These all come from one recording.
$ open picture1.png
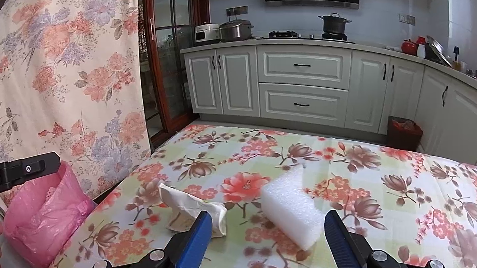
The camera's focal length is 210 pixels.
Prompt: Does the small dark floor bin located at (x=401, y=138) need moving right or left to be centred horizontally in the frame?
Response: left

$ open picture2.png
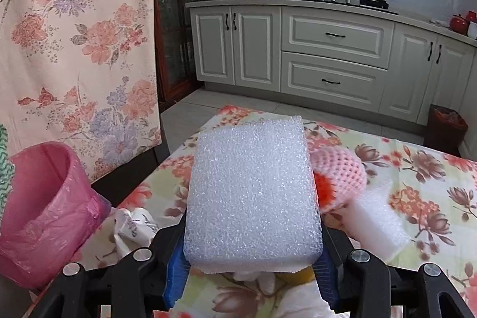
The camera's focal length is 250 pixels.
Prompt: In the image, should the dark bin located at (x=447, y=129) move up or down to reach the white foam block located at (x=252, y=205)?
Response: down

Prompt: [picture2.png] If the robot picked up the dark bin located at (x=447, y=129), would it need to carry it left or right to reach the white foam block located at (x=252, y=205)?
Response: left

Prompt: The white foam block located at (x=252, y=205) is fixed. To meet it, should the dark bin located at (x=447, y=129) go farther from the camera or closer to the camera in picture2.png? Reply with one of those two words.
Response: closer

